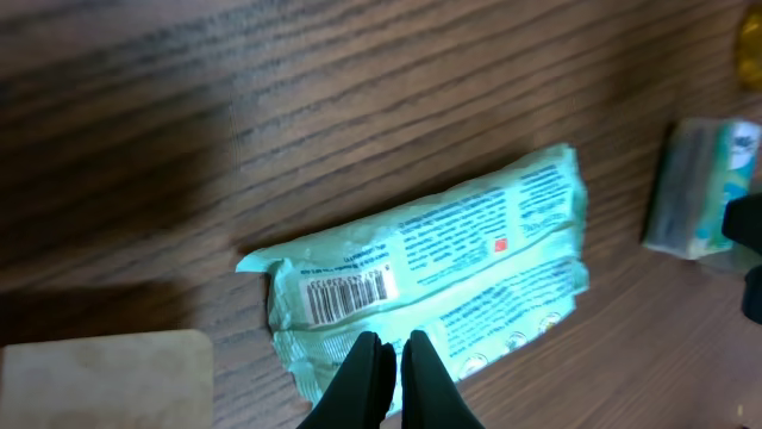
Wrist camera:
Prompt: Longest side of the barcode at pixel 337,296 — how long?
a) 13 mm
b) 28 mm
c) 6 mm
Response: b) 28 mm

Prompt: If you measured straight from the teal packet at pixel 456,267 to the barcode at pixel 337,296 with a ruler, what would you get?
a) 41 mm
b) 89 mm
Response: a) 41 mm

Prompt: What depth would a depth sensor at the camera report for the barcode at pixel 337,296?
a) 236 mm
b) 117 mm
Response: b) 117 mm

